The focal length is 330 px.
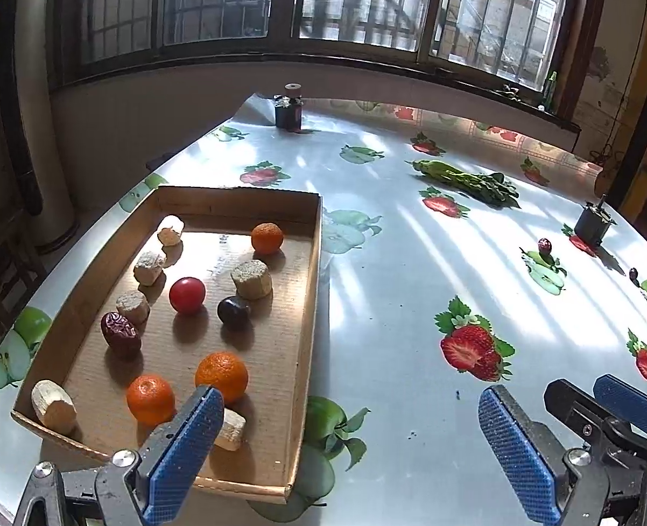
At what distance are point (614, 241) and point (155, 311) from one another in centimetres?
73.8

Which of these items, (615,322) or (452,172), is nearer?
(615,322)

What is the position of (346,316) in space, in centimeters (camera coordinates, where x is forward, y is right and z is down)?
(27.4, 1.9, 4.5)

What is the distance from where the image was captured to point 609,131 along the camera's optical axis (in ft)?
3.350

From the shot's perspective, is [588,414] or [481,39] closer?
[588,414]

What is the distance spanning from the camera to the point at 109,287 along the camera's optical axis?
0.891ft

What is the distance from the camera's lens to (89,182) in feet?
5.111

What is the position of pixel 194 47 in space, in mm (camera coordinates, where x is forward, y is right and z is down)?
(1243, -627, -1028)

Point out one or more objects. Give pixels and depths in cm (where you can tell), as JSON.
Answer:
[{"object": "tall white air conditioner", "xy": [24, 91]}, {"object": "dark jar", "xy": [289, 108], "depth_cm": 62.9}, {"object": "worktop", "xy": [407, 275], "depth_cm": 32.1}]

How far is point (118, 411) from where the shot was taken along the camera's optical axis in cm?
18.4

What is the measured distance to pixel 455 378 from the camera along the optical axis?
231 millimetres

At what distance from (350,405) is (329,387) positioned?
0.065 ft

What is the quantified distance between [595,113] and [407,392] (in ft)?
5.282

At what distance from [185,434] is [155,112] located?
1646 millimetres

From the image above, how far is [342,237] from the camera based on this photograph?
0.363 meters

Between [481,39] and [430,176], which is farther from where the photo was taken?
[481,39]

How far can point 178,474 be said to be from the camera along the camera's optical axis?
0.230 ft

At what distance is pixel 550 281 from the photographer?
339 mm
